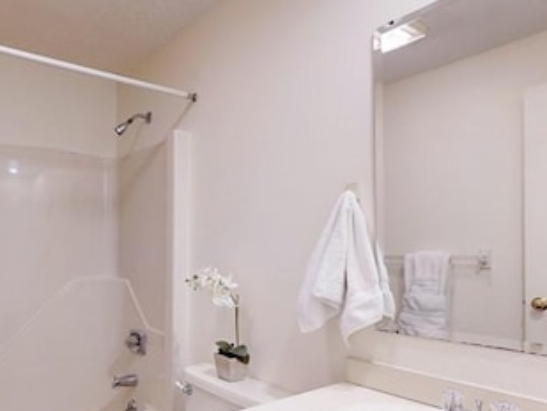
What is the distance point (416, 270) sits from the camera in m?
1.36

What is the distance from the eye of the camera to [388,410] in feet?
3.81

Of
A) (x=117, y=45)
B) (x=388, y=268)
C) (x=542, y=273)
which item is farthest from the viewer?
(x=117, y=45)

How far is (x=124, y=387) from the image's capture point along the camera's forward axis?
2.25 m

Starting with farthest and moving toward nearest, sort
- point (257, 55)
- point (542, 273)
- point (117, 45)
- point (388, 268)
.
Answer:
1. point (117, 45)
2. point (257, 55)
3. point (388, 268)
4. point (542, 273)

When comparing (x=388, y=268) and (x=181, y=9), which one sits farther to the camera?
(x=181, y=9)

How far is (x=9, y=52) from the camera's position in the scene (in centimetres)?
142

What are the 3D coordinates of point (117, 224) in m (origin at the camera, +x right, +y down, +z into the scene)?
(-0.99, 0.11, 2.61)

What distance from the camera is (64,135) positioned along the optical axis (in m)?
2.46

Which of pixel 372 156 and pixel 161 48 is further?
pixel 161 48

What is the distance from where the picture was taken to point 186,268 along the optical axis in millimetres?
2038

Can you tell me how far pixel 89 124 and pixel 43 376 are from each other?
4.94 feet

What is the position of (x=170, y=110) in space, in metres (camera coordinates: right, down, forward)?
(-0.55, -0.49, 2.25)

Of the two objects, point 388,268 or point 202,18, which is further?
point 202,18

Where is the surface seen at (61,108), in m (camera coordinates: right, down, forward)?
(-1.27, -0.58, 2.46)

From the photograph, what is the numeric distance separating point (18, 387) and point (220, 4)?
2.11 meters

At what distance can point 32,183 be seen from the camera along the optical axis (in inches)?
89.5

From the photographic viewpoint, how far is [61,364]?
216cm

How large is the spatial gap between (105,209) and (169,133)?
75 cm

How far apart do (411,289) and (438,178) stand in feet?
1.06

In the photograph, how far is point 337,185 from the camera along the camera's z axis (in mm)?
1530

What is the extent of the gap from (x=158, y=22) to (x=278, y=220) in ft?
3.81

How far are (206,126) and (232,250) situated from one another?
0.60 metres
